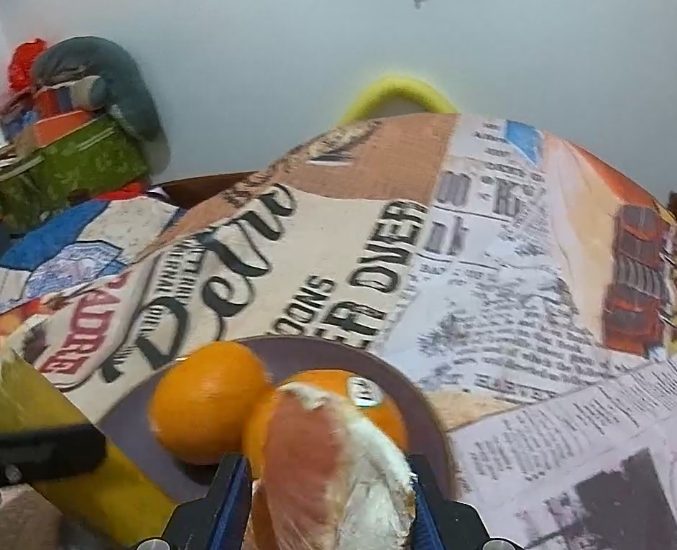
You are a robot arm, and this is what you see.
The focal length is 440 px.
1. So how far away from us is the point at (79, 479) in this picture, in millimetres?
Around 129 millimetres
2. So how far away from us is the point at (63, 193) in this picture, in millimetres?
Around 1296 millimetres
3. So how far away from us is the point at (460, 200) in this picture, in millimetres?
Around 428 millimetres
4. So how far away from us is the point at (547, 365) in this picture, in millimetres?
Around 242 millimetres
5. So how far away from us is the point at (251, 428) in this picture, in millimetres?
Around 169 millimetres
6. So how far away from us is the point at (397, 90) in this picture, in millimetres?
Around 1272 millimetres
